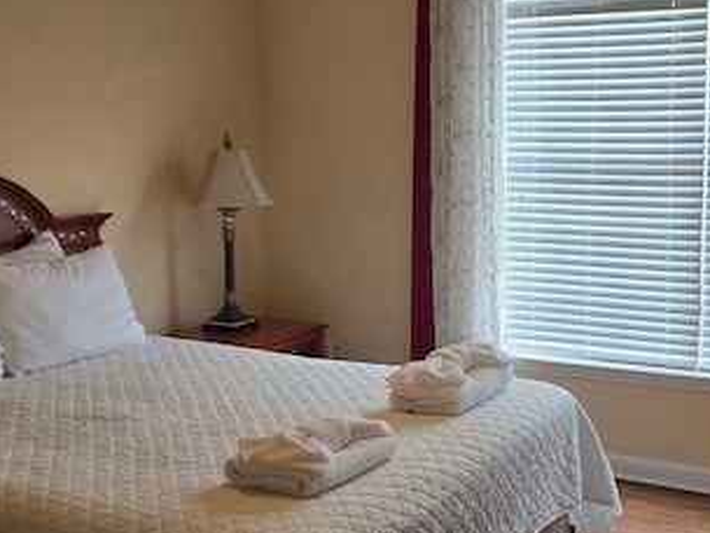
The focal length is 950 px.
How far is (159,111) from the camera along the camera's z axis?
432cm

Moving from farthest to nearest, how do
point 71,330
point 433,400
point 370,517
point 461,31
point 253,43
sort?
point 253,43 > point 461,31 > point 71,330 > point 433,400 > point 370,517

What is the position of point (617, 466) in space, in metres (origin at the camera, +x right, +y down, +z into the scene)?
(1.14, 0.87, 4.04)

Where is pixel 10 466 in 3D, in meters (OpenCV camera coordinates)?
(-0.81, 0.47, 2.40)

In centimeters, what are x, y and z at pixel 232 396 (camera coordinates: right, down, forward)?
(-37, 40, 300)

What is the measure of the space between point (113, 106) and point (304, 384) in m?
1.68

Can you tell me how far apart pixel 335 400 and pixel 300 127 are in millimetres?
2140

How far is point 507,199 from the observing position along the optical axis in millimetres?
4219

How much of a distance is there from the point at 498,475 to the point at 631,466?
180cm

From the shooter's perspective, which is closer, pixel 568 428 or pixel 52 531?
pixel 52 531

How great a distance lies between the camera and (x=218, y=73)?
4615 millimetres

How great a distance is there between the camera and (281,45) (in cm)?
475

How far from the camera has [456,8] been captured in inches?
160

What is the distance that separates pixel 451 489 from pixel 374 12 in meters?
2.76

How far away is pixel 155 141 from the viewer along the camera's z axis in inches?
170

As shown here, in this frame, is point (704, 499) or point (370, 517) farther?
point (704, 499)

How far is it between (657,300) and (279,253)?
195cm

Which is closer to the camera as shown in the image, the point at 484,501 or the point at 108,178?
the point at 484,501

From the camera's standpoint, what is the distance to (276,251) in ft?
16.1

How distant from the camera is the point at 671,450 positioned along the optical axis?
392 centimetres

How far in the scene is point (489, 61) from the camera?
4.06 meters

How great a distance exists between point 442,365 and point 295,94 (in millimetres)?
2313

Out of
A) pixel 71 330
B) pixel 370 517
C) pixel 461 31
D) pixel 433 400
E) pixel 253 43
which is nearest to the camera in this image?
pixel 370 517
